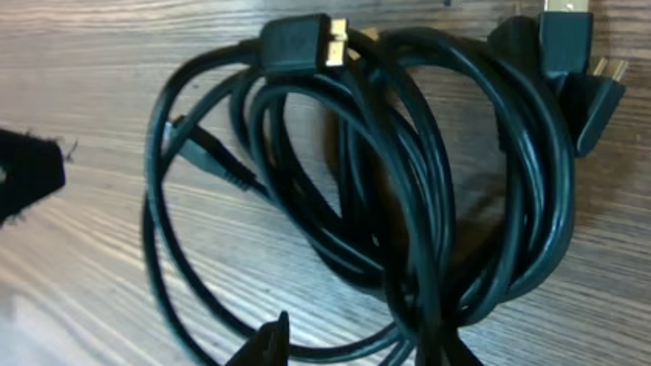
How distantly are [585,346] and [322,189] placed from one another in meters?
0.116

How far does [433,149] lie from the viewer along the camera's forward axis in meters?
0.144

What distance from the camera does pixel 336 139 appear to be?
208 mm

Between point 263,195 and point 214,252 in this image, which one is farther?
point 214,252

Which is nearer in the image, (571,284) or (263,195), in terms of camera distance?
(571,284)

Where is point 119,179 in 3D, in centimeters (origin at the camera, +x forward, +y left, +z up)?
(32.1, 12.7, 0.2)

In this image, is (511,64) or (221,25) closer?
(511,64)

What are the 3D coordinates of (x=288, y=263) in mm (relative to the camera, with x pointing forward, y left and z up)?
(241, 17, -38)

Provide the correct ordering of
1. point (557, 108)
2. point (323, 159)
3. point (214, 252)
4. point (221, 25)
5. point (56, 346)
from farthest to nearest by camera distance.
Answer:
1. point (56, 346)
2. point (214, 252)
3. point (221, 25)
4. point (323, 159)
5. point (557, 108)

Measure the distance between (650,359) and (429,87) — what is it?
112 millimetres

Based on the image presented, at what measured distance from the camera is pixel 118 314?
1.172 feet

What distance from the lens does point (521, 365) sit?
0.579 ft

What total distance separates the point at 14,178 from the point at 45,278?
31.4cm

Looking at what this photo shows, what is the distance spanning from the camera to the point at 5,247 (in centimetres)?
46.6

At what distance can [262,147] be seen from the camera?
0.605 feet

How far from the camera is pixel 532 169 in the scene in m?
0.128

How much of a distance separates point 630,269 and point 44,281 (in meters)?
0.429

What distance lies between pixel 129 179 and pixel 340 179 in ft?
0.572

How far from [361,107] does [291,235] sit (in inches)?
4.20

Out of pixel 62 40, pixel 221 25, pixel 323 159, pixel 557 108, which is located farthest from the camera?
pixel 62 40

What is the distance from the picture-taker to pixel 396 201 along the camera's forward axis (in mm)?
193

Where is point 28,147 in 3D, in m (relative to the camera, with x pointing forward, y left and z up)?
(0.152, 0.087, 0.011)

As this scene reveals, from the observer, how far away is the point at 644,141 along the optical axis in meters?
0.138
